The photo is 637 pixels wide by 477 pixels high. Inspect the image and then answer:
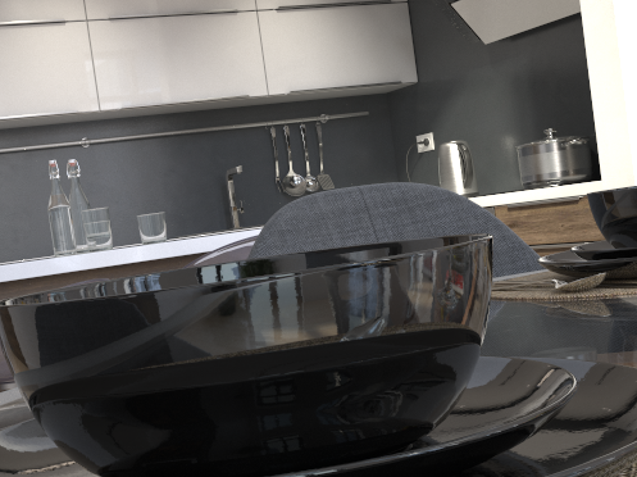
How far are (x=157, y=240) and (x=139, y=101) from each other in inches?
84.3

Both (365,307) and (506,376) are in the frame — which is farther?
(506,376)

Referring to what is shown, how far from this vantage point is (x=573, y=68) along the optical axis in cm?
471

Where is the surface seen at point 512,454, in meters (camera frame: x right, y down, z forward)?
(0.06, 0.07, 0.35)

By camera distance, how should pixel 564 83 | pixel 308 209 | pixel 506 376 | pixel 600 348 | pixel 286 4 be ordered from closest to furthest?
pixel 506 376 → pixel 600 348 → pixel 308 209 → pixel 564 83 → pixel 286 4

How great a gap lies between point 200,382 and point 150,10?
4991 millimetres

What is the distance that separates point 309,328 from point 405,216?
3.86ft

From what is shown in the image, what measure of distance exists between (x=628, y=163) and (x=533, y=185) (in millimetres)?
924

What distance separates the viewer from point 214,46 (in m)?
5.25

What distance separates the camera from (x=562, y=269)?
965mm

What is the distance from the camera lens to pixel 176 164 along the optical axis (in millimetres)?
5473

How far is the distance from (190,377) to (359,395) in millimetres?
46

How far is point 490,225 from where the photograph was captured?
149 cm

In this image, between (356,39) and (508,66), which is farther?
(356,39)

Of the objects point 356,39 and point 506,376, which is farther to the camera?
point 356,39

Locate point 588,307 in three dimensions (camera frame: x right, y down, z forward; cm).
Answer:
(19, 5, 81)

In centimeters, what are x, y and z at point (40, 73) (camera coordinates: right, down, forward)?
(-120, -71, 487)

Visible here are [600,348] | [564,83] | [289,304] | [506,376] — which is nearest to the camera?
[289,304]

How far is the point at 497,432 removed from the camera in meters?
0.29

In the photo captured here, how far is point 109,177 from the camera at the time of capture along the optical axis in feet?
17.5

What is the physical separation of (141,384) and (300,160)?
5497mm

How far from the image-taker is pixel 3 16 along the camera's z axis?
482 cm

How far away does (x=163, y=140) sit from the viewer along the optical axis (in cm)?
545
